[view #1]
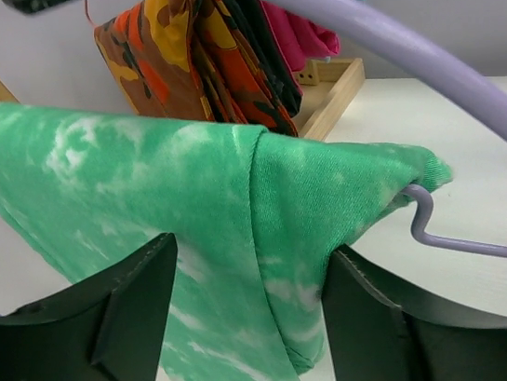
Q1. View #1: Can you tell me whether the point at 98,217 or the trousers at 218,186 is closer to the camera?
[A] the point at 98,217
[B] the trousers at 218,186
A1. B

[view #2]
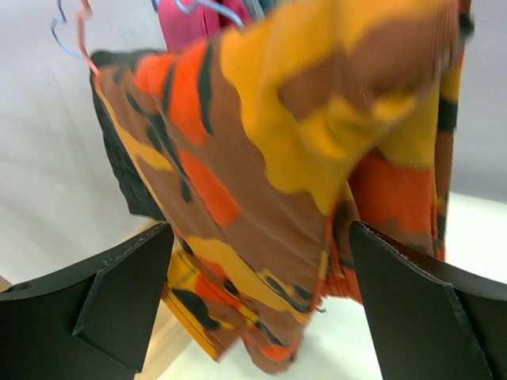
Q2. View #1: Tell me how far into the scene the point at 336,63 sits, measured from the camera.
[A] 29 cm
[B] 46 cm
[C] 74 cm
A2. C

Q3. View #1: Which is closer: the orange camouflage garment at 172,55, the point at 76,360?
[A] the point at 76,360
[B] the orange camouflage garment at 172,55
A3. A

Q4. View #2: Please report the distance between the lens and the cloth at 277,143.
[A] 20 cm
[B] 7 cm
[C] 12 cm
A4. C

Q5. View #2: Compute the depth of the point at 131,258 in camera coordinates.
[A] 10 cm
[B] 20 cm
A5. A

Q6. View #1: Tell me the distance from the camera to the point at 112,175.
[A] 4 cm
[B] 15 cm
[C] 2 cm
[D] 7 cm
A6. B

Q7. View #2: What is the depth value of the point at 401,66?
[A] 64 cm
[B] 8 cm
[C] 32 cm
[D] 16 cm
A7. B

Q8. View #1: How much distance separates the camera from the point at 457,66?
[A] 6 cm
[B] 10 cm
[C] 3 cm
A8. B

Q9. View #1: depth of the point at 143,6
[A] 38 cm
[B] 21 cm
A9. A

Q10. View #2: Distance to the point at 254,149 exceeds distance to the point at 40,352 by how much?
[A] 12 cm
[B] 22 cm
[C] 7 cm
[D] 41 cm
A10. C

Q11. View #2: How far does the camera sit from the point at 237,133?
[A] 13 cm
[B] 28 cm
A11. A

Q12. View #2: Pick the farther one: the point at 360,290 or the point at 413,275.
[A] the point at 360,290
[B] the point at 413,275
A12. A

